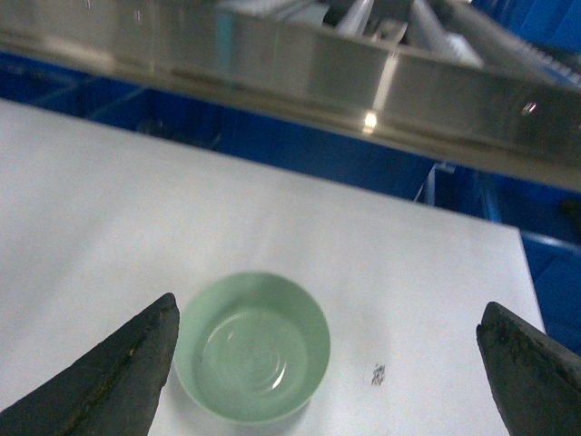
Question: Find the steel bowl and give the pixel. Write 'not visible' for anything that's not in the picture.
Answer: not visible

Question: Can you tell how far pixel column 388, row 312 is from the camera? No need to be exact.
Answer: about 360 millimetres

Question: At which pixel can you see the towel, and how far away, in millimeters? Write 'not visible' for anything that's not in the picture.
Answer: not visible

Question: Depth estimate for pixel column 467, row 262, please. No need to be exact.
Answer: about 423 millimetres

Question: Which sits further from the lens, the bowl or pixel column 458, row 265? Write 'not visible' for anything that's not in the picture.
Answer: pixel column 458, row 265

